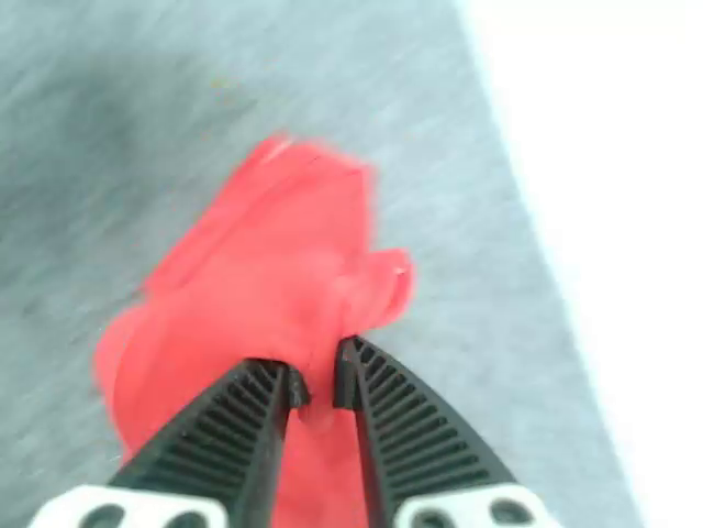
Which is nearer in depth, the point at column 281, row 37 or the point at column 634, row 459?
=> the point at column 281, row 37
does the point at column 581, row 257 sit closer to the lens than the point at column 458, row 103 does
(Y/N)
=> N
I'm trying to tell which is farther from the camera, the point at column 546, row 33 or the point at column 188, row 446.
=> the point at column 546, row 33
Next, the distance between the point at column 581, row 257 and the point at column 546, row 33.
=> approx. 21.7 centimetres
Could you work out the distance between the point at column 640, row 270 and the point at column 458, row 103?
=> approx. 23.2 centimetres
Depth reading at the point at column 640, row 270?
=> approx. 46.7 centimetres
Measure how far the point at column 281, row 37 and the point at column 634, row 459 are from each other.
=> approx. 53.5 centimetres
